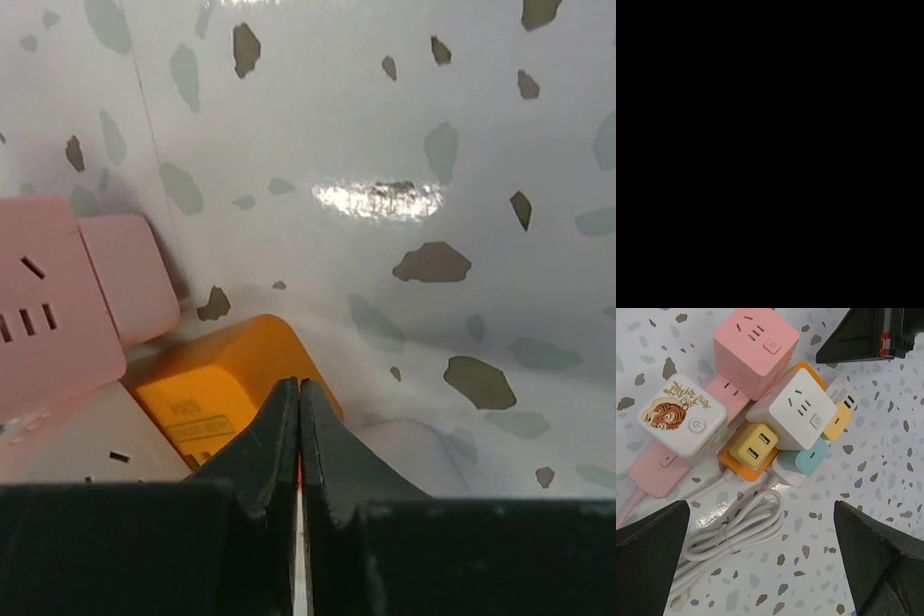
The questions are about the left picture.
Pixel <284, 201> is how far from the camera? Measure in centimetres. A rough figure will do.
roughly 16 cm
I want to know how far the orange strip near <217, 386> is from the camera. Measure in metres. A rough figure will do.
roughly 0.16 m
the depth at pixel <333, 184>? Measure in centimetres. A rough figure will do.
roughly 15 cm
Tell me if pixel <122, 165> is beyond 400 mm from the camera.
no
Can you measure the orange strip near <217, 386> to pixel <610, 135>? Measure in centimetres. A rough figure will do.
roughly 12 cm
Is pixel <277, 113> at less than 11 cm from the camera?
no
